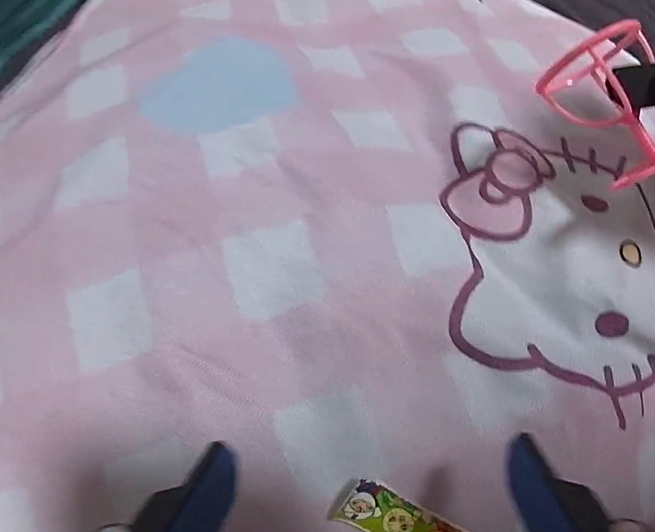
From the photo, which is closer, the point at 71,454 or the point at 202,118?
the point at 71,454

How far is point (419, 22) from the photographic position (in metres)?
0.276

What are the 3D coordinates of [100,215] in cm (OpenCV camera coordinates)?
(-9.7, -2.4, 17.4)

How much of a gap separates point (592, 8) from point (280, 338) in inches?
18.30

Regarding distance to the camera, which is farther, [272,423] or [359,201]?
[359,201]

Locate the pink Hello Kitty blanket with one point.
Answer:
[264,254]

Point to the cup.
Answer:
(613, 98)

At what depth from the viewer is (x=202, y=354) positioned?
0.508 ft

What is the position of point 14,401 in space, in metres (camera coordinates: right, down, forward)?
(-0.122, 0.045, 0.135)

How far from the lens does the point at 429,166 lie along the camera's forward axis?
209mm

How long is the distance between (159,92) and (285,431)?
18.0 cm

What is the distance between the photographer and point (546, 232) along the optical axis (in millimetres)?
193

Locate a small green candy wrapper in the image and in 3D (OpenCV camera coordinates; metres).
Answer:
[406,530], at (0.025, 0.088, 0.130)

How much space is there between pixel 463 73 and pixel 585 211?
0.372ft

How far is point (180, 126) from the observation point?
202mm

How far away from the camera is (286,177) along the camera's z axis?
193mm

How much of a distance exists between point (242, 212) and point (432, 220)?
81 millimetres

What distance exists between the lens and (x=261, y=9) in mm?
261

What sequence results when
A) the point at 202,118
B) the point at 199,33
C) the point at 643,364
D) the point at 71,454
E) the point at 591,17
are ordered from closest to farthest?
the point at 71,454 < the point at 643,364 < the point at 202,118 < the point at 199,33 < the point at 591,17

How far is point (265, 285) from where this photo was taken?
16.9 cm
